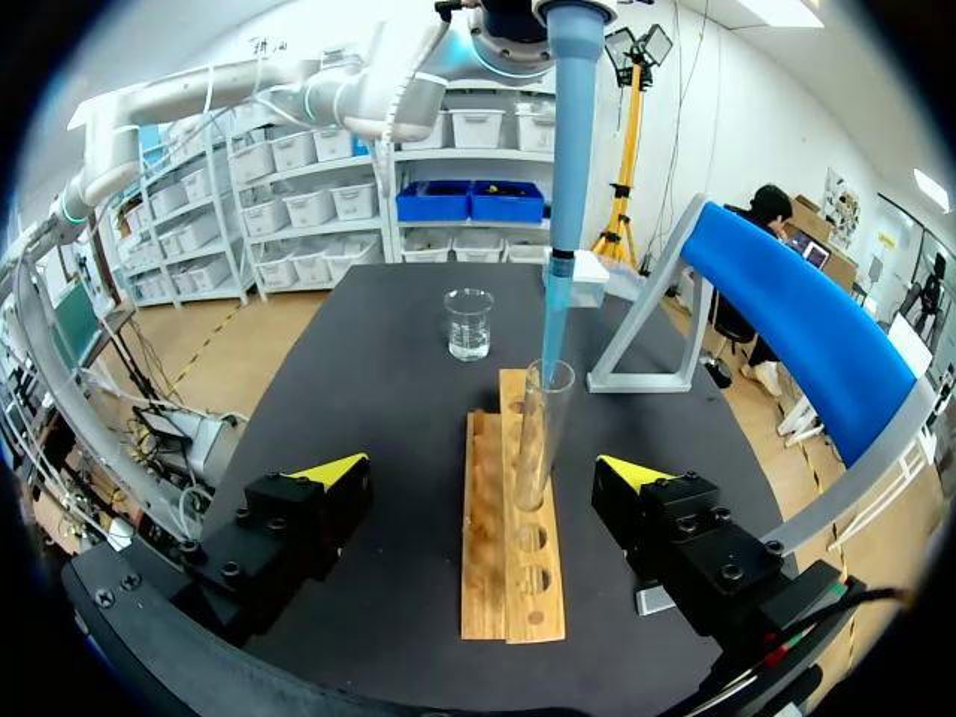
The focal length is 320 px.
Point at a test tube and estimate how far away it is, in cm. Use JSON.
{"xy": [545, 402], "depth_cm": 12.5}
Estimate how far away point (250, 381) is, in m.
1.410
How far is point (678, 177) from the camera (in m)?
1.882
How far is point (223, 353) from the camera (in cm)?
157.3
